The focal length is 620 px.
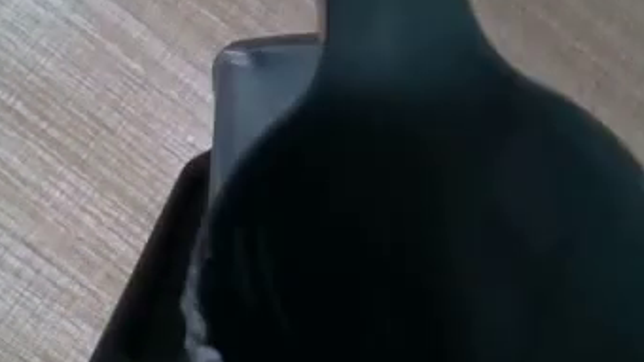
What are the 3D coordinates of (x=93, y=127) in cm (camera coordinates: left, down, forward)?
(6.8, -1.6, 18.0)

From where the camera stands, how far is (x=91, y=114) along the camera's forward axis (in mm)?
180

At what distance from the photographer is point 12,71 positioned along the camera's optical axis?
0.175 meters

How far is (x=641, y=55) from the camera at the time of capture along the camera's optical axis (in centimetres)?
24.0

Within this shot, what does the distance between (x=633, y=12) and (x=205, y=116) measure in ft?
0.544

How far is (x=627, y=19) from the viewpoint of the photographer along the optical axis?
24.1cm

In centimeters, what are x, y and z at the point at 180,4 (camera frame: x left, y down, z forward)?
(4.4, -5.5, 19.3)

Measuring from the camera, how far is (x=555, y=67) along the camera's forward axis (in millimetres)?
229

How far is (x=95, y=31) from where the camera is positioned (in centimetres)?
18.4

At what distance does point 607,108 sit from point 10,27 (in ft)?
0.665

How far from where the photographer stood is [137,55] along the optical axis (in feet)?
0.612

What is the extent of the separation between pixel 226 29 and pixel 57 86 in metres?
0.055

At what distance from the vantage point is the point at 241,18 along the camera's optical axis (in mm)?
198

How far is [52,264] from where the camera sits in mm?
171

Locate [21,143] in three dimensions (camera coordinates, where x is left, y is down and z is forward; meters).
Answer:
(0.087, -0.011, 0.173)
